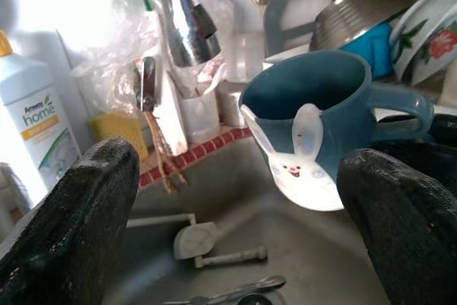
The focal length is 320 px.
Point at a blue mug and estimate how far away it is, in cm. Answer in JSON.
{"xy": [306, 108], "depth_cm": 18.0}
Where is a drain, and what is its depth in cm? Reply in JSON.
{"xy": [253, 303], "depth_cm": 44.4}
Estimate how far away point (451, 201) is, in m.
0.066
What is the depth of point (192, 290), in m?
0.471
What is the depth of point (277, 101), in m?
0.251
